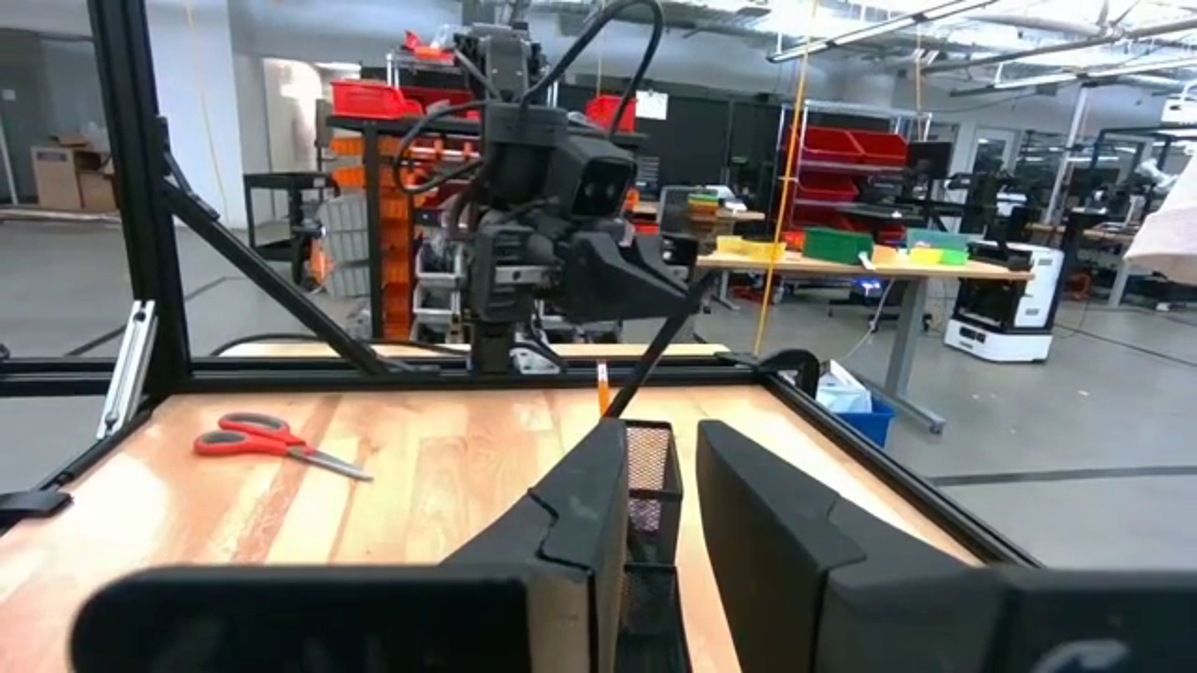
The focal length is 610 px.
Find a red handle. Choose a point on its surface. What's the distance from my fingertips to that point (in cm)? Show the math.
Where the fingertips would meet: pixel (660, 441), depth ≈ 10.9 cm
Red handle: pixel (221, 442), depth ≈ 55.9 cm
Forward = object depth - fingertip depth = 55.9 - 10.9 = 45.0 cm
Right of the fingertips ≈ -36.4 cm
Down from the fingertips ≈ 7.8 cm
Straight-line distance = sqrt(forward^2 + right^2 + down^2) = sqrt(45.0^2 + (-36.4)^2 + 7.8^2) = 58.4 cm
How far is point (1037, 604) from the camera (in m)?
0.04
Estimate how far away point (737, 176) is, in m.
4.08
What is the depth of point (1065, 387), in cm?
344.2
